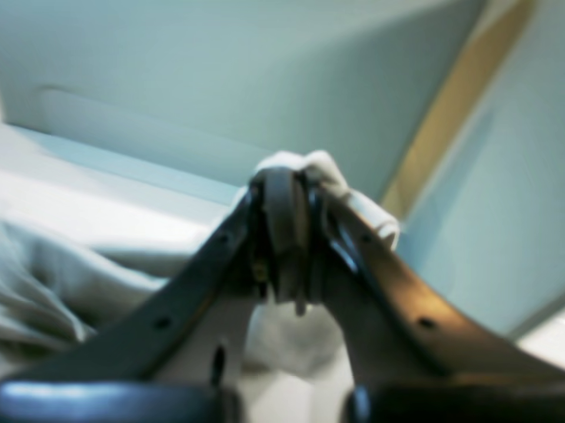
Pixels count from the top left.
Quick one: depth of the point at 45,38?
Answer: Approximately 53.8cm.
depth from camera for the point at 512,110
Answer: Approximately 39.9cm.
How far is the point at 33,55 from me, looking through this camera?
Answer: Approximately 56.0cm.
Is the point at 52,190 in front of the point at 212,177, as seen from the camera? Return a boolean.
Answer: True
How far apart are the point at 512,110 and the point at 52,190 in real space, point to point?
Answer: Approximately 69.1cm.
